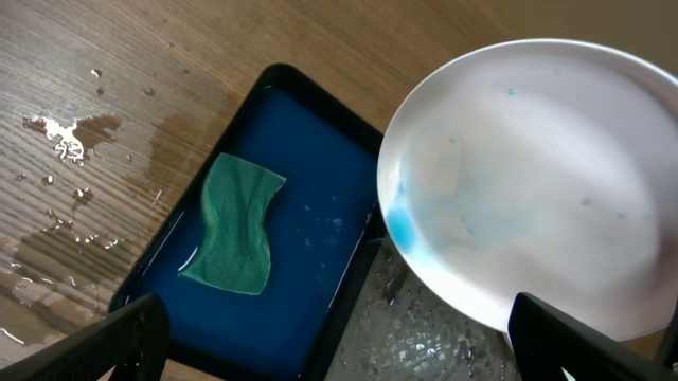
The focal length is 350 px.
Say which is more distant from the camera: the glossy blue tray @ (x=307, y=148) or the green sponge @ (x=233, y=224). the glossy blue tray
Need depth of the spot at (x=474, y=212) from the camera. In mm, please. about 227 millimetres
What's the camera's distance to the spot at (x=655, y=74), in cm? about 15.0 centimetres
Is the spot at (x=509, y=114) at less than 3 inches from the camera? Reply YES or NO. NO
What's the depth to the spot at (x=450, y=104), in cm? about 20.7 centimetres
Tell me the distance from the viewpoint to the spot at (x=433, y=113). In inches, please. about 8.4 inches
